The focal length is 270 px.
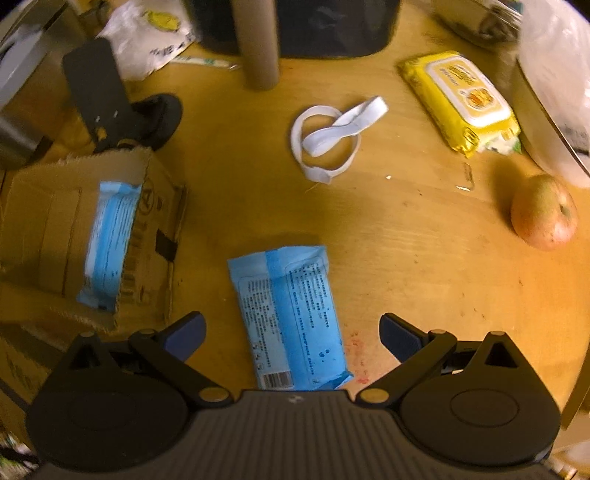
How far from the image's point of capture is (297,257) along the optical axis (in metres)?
0.213

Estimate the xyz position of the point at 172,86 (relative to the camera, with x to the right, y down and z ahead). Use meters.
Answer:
(-0.148, -0.198, 0.268)

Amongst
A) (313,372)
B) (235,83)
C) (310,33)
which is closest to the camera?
(313,372)

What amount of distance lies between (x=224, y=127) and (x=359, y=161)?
0.137 meters

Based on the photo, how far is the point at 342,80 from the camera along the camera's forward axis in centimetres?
25.5

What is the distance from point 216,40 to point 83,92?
0.161 m

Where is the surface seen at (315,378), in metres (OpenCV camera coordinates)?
(0.017, 0.099, 0.193)

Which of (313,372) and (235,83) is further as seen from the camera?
(235,83)

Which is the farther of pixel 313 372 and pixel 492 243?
pixel 492 243

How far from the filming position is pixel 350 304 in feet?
0.712

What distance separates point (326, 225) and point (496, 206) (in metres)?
0.183

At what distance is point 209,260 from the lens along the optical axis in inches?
9.02

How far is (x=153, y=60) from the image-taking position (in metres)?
0.259

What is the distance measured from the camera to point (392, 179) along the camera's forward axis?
0.233 m

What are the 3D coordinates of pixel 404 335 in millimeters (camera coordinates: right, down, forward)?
(46, 35, 102)

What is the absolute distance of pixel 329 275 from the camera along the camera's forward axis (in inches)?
8.73

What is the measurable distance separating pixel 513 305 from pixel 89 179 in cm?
44.9

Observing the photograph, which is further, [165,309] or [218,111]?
[218,111]

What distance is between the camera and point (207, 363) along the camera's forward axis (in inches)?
8.43

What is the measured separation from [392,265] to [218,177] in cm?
17.4

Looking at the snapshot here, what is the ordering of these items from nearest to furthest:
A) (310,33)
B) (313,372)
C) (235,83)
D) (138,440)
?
1. (138,440)
2. (313,372)
3. (310,33)
4. (235,83)

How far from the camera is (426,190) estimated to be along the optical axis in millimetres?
230

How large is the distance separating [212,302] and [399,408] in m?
0.196
